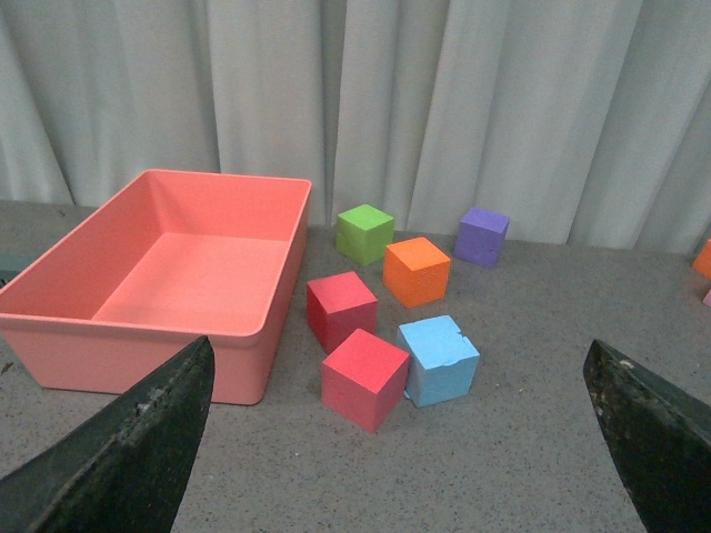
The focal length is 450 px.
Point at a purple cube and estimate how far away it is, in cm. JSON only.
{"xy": [482, 228], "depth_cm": 63.0}
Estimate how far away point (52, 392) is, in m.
0.42
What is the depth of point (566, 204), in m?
0.69
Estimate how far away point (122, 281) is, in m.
0.57
